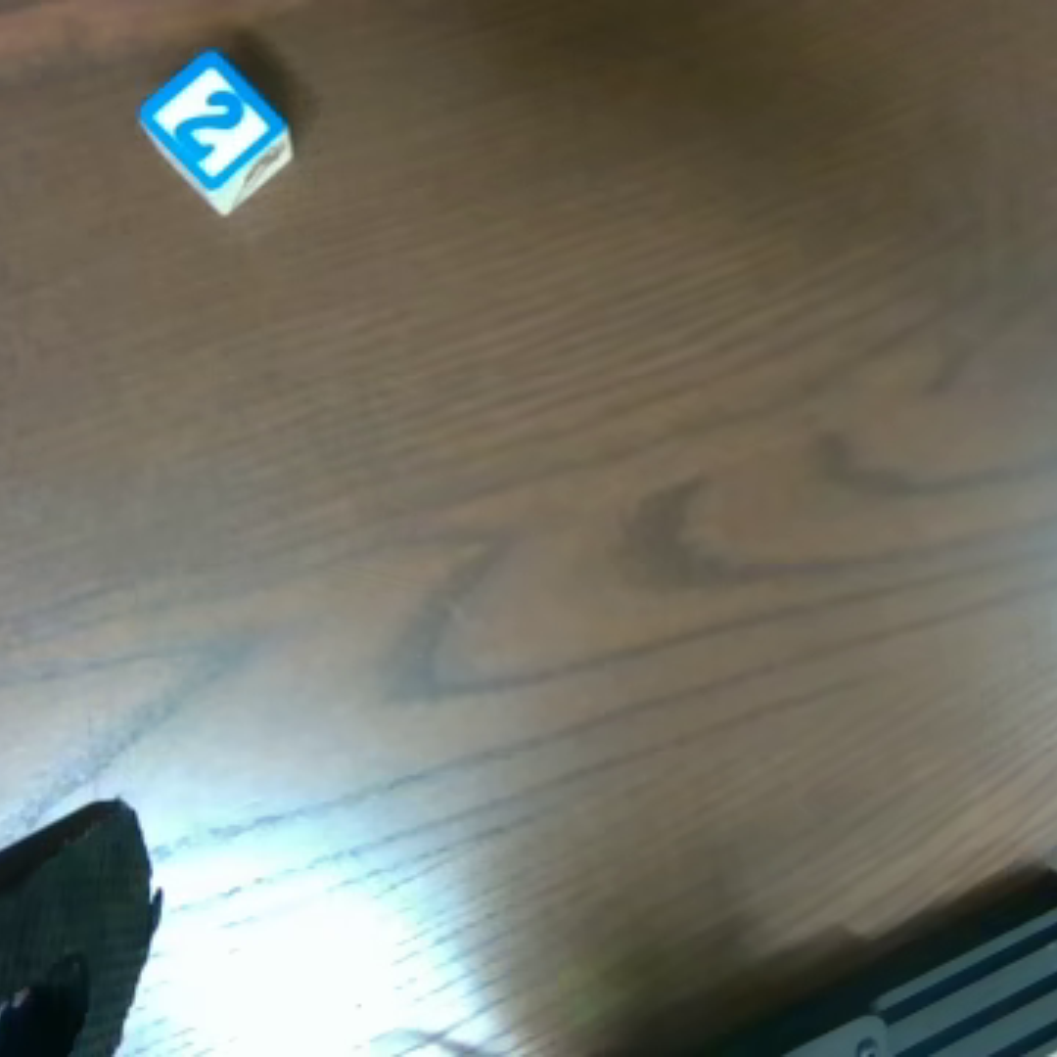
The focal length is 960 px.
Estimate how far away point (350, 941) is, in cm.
32.6
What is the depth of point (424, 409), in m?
0.318
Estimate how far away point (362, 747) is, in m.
0.322
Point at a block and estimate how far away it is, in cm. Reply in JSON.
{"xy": [215, 127], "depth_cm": 26.7}
